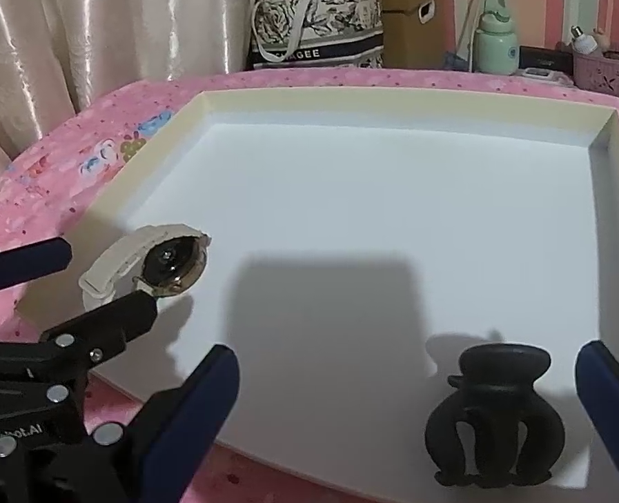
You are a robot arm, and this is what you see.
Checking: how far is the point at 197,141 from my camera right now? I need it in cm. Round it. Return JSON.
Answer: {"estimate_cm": 35}
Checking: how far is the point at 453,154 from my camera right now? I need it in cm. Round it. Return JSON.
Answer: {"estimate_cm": 26}
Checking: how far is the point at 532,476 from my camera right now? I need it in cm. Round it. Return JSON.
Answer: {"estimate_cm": 11}
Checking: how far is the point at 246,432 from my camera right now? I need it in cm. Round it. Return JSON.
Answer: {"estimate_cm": 18}
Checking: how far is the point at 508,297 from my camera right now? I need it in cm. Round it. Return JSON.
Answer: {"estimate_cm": 19}
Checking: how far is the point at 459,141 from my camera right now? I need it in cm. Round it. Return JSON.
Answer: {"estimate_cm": 26}
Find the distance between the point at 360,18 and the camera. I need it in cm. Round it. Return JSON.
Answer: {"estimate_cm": 74}
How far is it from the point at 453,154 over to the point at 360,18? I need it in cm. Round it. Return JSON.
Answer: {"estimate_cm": 62}
